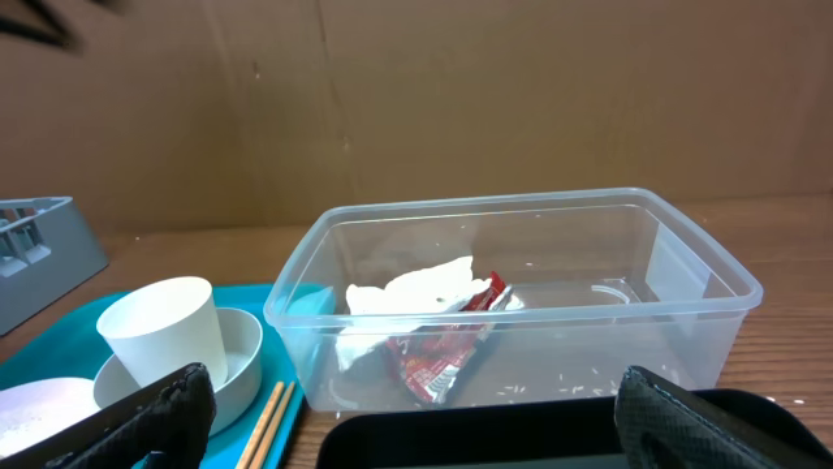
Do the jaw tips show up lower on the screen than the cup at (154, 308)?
yes
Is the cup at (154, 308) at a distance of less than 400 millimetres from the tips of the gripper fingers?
yes
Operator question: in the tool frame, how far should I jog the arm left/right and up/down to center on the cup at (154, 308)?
205 millimetres left and 120 millimetres down
